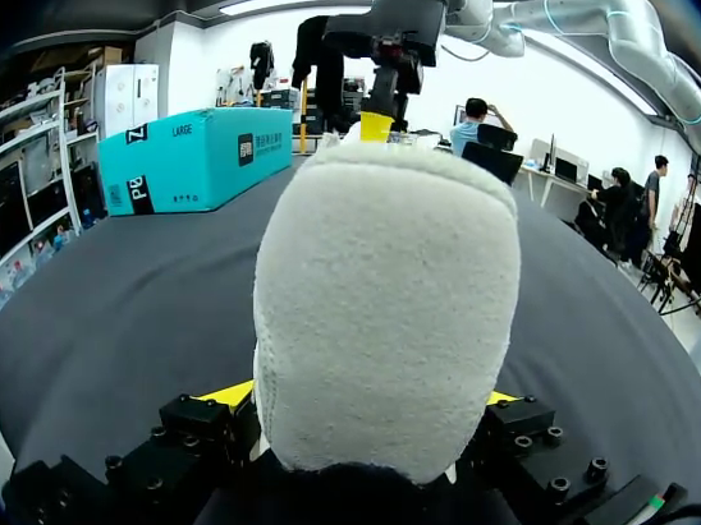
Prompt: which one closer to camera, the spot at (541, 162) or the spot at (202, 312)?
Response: The spot at (202, 312).

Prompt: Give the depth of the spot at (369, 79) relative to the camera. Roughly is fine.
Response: 248 centimetres.

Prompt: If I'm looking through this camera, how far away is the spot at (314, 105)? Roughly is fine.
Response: 235 centimetres.

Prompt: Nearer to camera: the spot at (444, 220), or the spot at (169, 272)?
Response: The spot at (444, 220).

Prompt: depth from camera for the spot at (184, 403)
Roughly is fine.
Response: 7 centimetres.

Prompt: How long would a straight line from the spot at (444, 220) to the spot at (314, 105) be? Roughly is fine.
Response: 280 centimetres.

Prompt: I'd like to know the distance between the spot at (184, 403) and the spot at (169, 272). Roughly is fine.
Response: 20 centimetres.

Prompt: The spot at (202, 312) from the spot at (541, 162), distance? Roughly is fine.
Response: 362 centimetres.

